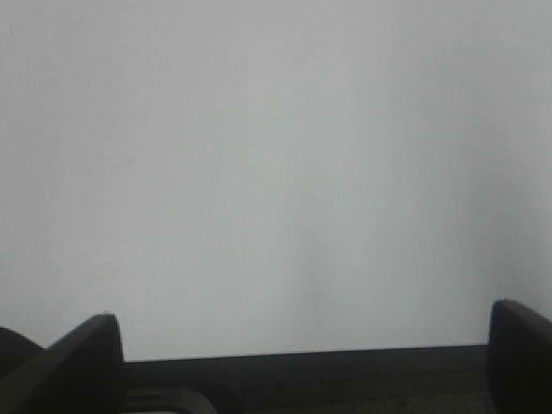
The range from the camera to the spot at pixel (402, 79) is 0.317 m.
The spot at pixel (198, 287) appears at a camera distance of 0.306 m.
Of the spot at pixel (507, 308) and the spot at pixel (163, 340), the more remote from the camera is the spot at pixel (163, 340).
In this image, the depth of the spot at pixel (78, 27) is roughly 0.316 m.
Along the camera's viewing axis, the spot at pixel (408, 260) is 0.309 m out.
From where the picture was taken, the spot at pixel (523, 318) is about 0.105 m away.
